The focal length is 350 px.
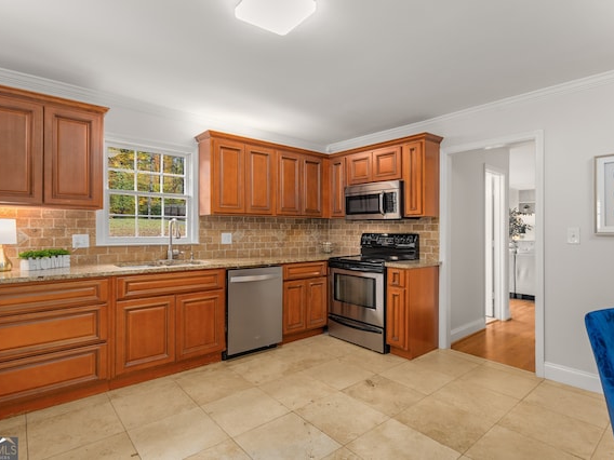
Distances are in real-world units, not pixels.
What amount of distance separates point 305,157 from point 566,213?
276 cm

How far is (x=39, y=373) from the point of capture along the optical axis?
7.86 feet

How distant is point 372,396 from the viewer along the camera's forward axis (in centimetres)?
271

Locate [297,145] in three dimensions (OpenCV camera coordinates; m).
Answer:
(-0.13, -1.17, 4.86)

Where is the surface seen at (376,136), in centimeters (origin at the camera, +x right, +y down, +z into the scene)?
(89, -120, 457)

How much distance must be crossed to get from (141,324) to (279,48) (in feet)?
7.79

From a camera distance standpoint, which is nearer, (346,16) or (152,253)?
(346,16)

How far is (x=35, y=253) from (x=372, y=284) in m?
3.00

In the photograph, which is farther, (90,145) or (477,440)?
(90,145)

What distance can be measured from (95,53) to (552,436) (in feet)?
12.9

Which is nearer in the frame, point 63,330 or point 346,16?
point 346,16

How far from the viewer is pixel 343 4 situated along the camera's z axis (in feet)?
6.41

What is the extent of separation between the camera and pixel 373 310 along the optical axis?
3.74 meters

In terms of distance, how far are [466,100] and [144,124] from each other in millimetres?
3136

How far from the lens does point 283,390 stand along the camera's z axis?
2.79 meters

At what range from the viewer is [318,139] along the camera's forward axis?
489cm

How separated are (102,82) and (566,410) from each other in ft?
14.3

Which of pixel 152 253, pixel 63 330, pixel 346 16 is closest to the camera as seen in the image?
pixel 346 16

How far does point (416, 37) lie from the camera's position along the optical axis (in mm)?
2285

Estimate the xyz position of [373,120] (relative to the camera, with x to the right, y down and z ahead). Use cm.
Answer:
(75, -124, 402)

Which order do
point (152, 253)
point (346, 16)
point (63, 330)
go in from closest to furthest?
point (346, 16)
point (63, 330)
point (152, 253)

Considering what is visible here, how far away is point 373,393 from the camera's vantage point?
2767 millimetres

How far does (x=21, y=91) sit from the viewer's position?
2546 mm
